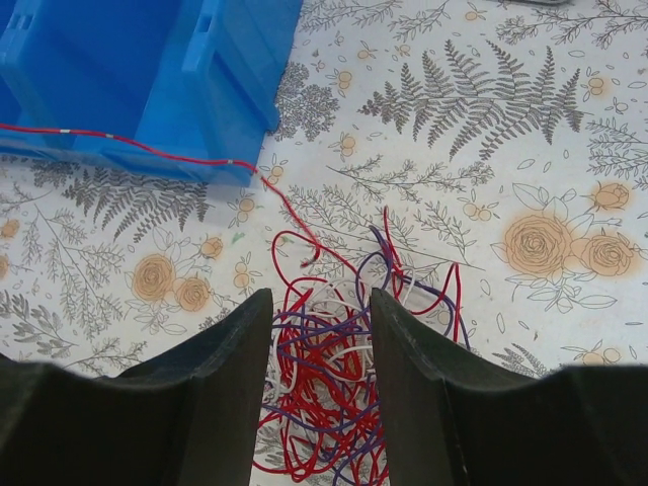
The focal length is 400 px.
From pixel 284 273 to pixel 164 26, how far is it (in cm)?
26.8

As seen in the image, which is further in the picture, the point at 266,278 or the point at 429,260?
the point at 266,278

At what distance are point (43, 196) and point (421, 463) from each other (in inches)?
16.85

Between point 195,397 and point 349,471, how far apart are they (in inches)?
9.10

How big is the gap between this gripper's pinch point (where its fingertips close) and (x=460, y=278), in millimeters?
150

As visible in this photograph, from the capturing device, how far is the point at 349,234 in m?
0.294

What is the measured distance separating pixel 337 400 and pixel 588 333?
0.162 m

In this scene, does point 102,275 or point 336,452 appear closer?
point 336,452

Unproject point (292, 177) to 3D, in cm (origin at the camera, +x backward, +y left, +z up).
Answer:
(-31.6, 2.6, 5.5)

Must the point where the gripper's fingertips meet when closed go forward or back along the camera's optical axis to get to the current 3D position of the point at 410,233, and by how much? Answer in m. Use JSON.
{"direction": "forward", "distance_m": 0.134}

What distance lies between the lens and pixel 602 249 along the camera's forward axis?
0.820 ft

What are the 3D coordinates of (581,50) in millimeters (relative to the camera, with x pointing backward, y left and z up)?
(-282, -185, 142)

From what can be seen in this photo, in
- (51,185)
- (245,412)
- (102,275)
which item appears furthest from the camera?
(51,185)

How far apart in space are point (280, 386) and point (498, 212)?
0.622ft

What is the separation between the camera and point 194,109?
0.240 meters

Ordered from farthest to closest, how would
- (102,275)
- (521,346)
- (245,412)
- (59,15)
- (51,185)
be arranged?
(51,185) → (102,275) → (59,15) → (521,346) → (245,412)

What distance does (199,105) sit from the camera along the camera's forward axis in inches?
9.30

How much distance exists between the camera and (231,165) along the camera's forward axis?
272 mm

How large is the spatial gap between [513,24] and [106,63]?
32.3cm

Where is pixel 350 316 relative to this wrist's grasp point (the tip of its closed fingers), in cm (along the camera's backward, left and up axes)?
(-12.6, -2.0, -2.8)

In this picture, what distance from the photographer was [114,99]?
13.14 inches

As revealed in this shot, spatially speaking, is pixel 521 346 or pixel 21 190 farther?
pixel 21 190

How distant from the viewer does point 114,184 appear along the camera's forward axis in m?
0.359

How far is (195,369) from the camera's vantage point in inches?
3.00

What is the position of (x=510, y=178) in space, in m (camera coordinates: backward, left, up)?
(-0.274, -0.129, 0.048)

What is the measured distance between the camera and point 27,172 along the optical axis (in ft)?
1.278

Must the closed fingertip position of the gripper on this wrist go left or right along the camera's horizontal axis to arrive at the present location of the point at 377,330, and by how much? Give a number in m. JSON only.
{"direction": "right", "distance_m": 0.019}
